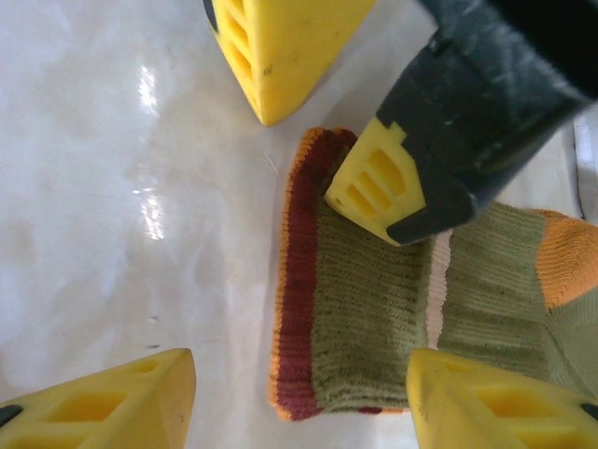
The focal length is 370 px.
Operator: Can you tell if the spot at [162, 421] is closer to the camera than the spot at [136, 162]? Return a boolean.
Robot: true
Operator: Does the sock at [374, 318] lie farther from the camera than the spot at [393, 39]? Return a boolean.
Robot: false
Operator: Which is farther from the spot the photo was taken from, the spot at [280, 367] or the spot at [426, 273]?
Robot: the spot at [426, 273]
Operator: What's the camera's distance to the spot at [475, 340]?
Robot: 142 mm
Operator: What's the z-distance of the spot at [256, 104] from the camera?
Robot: 114 mm
